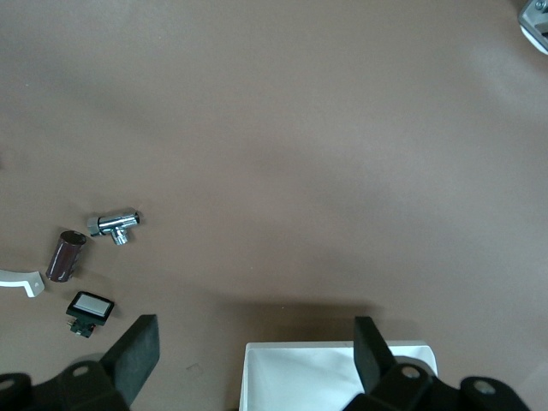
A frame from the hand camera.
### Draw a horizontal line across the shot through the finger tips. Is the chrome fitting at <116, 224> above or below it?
Above.

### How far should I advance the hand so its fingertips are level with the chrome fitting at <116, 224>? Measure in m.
~0.244 metres.

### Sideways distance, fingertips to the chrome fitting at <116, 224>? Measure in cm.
18.7 centimetres left.

